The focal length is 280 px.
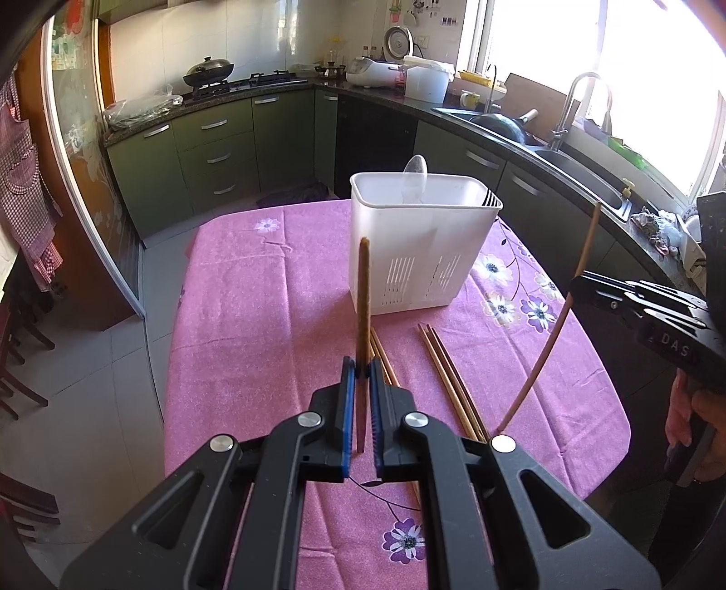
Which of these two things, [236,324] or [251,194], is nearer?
[236,324]

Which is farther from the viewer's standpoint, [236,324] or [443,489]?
[236,324]

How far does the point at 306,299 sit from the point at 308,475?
0.292 m

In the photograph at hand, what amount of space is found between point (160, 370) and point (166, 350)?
0.102m

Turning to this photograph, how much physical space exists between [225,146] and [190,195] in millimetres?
369

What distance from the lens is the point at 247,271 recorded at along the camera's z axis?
37.4 centimetres

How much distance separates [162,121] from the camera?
966 millimetres

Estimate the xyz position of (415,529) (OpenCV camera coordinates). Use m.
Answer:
(0.051, 0.213, 0.186)

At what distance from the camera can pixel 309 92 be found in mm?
1342

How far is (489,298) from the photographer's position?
375 mm

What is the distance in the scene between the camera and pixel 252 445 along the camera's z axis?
2.86 inches

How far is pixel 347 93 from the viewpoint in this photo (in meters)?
1.138

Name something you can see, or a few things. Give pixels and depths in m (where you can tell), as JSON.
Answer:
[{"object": "dark chopstick", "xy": [363, 291]}, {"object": "tabletop", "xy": [254, 318], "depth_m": 0.325}, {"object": "sink", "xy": [576, 173], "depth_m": 0.776}, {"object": "stove", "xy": [214, 90], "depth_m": 1.172}]

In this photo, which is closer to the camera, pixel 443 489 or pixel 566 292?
pixel 443 489

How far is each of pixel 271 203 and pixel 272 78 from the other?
88.8 centimetres

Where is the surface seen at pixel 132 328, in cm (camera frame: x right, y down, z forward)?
(-114.2, 15.7, 105.1)

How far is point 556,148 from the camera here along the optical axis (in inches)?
32.77

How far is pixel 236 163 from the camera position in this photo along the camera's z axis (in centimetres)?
144.7
